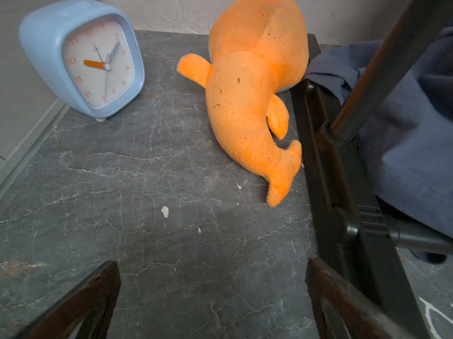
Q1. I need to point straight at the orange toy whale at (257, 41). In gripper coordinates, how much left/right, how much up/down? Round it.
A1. 4 cm right and 10 cm up

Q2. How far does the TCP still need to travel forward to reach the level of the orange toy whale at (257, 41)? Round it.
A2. 15 cm

